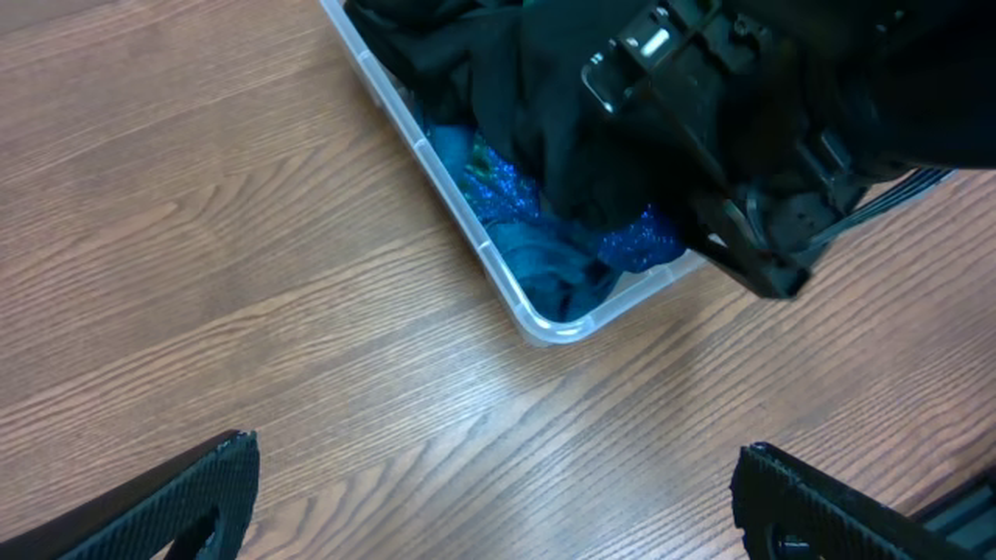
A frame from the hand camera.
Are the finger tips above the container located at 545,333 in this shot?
No.

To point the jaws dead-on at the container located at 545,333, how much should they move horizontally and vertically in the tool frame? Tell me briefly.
Move the gripper 2.6cm right and 7.8cm down.

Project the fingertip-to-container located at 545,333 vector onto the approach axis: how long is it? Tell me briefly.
The container located at 545,333: 16.9cm.

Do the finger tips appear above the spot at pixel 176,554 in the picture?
Yes.

